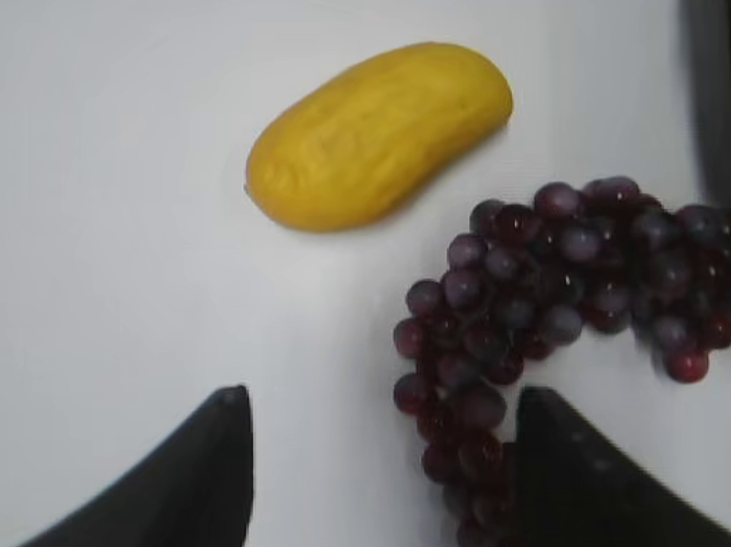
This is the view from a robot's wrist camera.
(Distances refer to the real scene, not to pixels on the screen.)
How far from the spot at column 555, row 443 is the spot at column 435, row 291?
From the spot at column 435, row 291 to the spot at column 555, row 443 it is 21.4 centimeters.
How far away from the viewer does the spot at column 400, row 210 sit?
Looking through the camera, the spot at column 400, row 210 is about 33.5 centimeters away.
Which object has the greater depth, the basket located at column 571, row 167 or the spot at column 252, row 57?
I can't spot any basket.
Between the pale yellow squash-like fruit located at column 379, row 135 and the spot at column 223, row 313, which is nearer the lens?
Of the spot at column 223, row 313 and the pale yellow squash-like fruit located at column 379, row 135, the camera is closer to the pale yellow squash-like fruit located at column 379, row 135.
